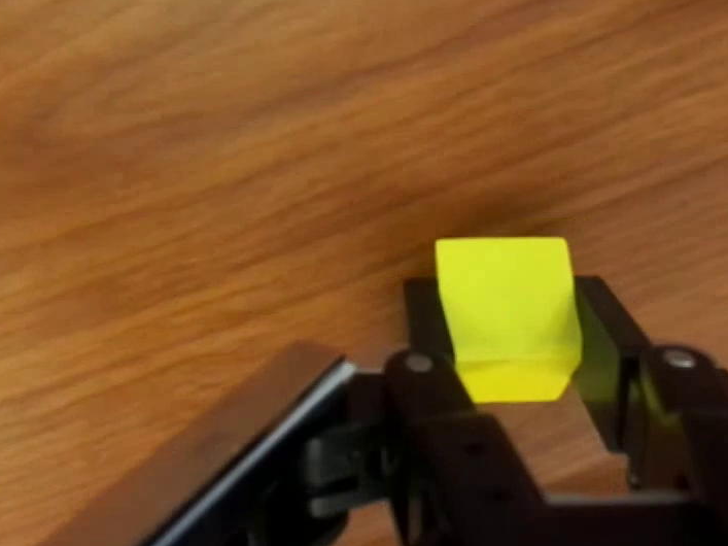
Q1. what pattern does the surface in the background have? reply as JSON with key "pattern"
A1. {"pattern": "wood grain"}

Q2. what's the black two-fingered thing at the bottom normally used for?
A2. gripping and picking up objects

Q3. Looking at this photo, is pixel <448, 174> or pixel <504, 479> farther from where the picture was taken?
A3. pixel <448, 174>

Q4. Range to the yellow block at pixel <511, 307> (centimeters)? No need to be exact.
A4. 16 centimetres

Q5. What's the distance between the yellow block at pixel <511, 307> and pixel <448, 174> (centimeters)? No need to be exact.
A5. 4 centimetres

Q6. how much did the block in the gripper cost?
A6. can't tell from the photo

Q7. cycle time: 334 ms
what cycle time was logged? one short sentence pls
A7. The logged cycle time is 334 ms.

